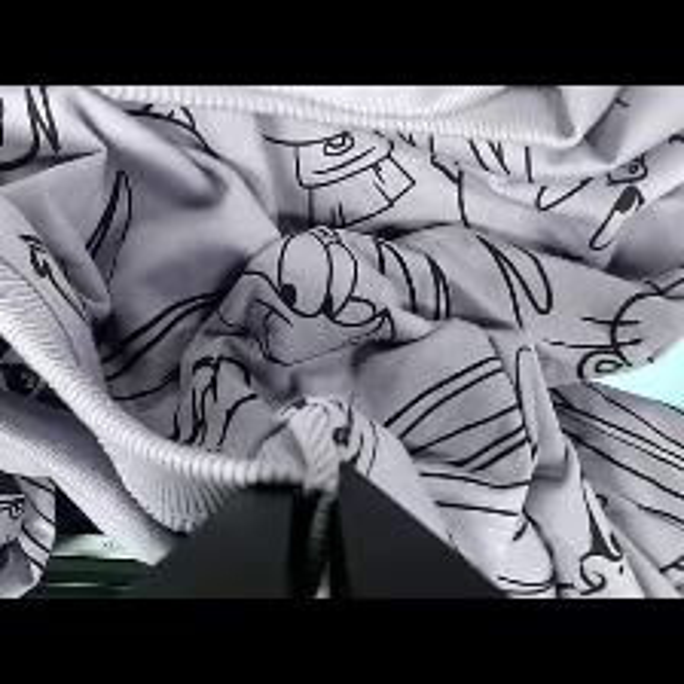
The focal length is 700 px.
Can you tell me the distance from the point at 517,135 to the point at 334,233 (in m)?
0.078

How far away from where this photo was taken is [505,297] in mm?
289

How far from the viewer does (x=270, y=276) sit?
28.6 cm

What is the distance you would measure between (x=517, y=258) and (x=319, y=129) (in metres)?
0.098

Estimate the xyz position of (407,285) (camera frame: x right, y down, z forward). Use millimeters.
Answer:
(45, -39, 289)

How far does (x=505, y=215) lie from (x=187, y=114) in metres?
0.138

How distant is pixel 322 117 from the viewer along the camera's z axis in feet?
0.906

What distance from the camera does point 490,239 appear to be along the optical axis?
298 mm

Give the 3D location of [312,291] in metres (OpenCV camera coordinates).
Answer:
(0.006, -0.036, 0.284)

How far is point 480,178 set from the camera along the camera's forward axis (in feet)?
0.936

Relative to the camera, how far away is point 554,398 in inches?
12.24

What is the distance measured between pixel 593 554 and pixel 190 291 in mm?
198

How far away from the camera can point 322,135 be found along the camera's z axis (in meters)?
0.292

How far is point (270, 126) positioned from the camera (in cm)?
29.1

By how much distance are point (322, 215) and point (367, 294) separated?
45 millimetres

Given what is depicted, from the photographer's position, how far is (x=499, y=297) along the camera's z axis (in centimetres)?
28.9

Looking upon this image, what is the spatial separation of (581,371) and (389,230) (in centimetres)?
9.9

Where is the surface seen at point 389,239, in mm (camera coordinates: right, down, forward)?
(40, -61, 305)
